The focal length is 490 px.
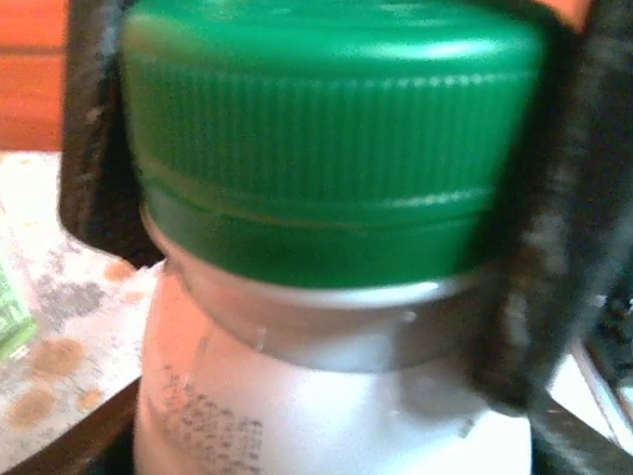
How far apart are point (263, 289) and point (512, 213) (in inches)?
1.25

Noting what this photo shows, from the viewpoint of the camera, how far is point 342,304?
6.1 centimetres

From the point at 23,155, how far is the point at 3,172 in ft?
0.176

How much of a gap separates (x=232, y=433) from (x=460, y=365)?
3.4cm

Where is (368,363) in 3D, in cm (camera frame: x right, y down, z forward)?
(0.7, 1.7, 6.7)

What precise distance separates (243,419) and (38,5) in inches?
27.68

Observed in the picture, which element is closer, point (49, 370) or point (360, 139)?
point (360, 139)

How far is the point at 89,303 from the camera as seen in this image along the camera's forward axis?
41.1 centimetres

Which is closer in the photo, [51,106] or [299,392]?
[299,392]

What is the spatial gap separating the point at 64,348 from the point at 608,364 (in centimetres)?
40.3

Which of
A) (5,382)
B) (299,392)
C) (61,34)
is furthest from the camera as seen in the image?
(61,34)

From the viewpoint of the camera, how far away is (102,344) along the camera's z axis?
1.224 feet

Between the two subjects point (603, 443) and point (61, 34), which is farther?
point (61, 34)

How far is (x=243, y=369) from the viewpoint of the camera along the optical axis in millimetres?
69

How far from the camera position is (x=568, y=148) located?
0.049 metres

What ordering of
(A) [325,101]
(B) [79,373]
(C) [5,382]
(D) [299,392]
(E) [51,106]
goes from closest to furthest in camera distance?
(A) [325,101], (D) [299,392], (B) [79,373], (C) [5,382], (E) [51,106]

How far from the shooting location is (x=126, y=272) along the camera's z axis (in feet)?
1.463

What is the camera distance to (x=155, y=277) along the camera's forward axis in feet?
1.451

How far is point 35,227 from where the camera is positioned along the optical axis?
19.86 inches

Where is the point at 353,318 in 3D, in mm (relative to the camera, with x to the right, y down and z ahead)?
(5, 10, 63)

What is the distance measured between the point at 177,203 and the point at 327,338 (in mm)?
26

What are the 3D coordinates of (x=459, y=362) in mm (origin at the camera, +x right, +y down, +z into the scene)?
(20, 17, 69)

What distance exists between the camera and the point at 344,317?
0.206ft
